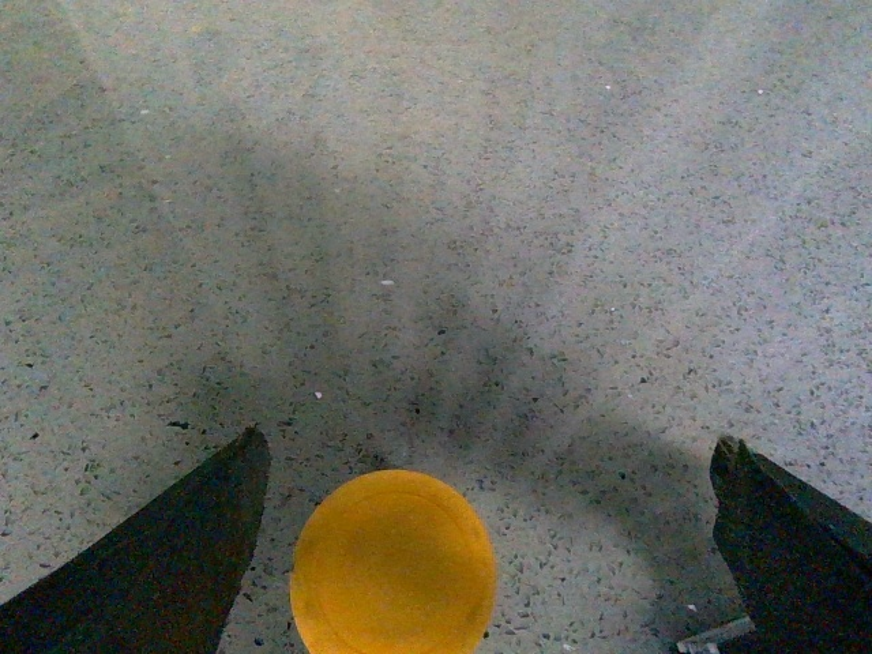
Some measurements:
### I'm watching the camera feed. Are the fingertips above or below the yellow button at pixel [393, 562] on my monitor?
Above.

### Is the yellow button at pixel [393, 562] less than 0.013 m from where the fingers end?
No.

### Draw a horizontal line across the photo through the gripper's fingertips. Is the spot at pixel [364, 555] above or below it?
Below.

